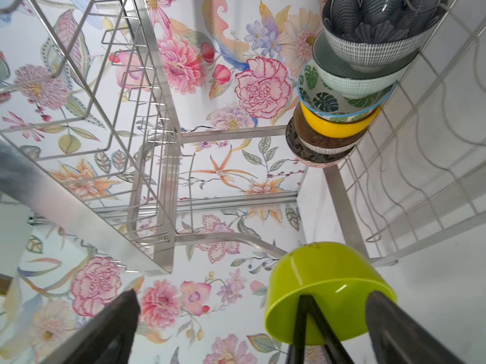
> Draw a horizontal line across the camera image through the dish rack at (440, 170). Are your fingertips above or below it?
below
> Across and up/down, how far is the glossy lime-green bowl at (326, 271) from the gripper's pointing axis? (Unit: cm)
5.9 centimeters to the right, 6.0 centimeters down
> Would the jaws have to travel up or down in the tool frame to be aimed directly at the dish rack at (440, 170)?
down
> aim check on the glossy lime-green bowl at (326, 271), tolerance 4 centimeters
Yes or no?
no
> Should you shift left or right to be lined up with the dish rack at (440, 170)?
right
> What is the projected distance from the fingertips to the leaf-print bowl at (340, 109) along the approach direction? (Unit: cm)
23.2 centimeters
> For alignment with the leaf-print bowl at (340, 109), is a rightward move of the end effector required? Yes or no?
yes
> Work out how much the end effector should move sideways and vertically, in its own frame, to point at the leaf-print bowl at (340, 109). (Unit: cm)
11.0 centimeters to the right, 2.4 centimeters up
